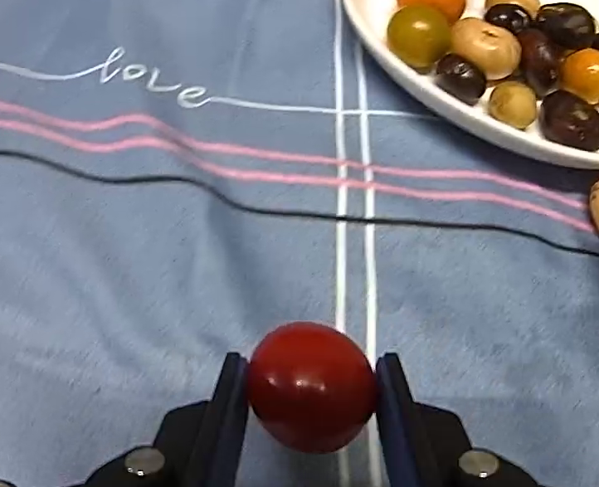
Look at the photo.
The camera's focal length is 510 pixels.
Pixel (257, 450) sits 179mm from the camera.
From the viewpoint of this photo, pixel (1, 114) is 249mm away.
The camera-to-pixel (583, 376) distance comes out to 206mm.
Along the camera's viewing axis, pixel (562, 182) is 267mm out.
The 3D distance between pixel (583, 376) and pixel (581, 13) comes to 224mm.
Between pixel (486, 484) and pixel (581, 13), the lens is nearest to pixel (486, 484).
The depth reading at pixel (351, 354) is 117mm.
